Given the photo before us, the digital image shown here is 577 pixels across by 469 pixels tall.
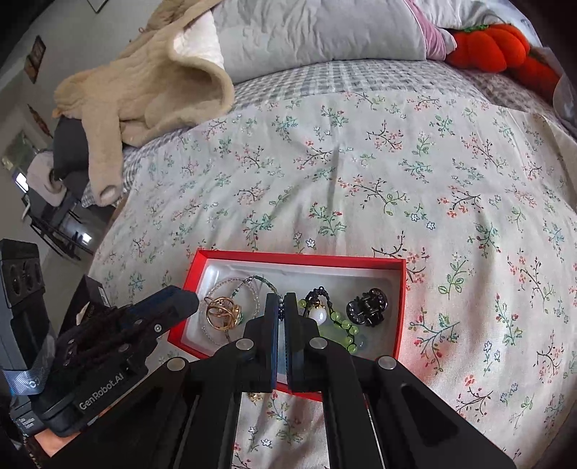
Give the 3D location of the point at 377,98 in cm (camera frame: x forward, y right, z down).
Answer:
(27.3, 15.1, -23.0)

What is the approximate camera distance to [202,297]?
198mm

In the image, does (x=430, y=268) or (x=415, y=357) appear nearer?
(x=415, y=357)

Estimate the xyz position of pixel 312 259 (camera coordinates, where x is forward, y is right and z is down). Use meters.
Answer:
(0.154, 0.021, 0.011)

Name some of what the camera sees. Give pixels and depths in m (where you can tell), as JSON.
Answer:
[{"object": "white pendant", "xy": [319, 314], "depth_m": 0.131}, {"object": "red jewelry box", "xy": [303, 257], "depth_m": 0.156}, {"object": "gold keyring", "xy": [223, 314]}, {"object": "beige blanket", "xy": [152, 83], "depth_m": 0.593}]

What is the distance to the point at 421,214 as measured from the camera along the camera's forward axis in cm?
18.9

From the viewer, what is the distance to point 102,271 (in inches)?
14.15

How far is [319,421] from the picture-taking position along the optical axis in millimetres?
132

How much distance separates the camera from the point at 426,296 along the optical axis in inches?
6.09

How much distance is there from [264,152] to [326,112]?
0.125m

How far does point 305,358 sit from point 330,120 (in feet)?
1.101

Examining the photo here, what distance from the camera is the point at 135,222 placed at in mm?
398

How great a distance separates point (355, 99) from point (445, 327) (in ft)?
1.102

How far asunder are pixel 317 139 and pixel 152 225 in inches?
12.48

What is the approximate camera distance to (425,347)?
0.135m

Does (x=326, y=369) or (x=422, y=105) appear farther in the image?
(x=422, y=105)

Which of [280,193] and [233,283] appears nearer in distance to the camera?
[233,283]

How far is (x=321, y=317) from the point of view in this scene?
0.428 ft
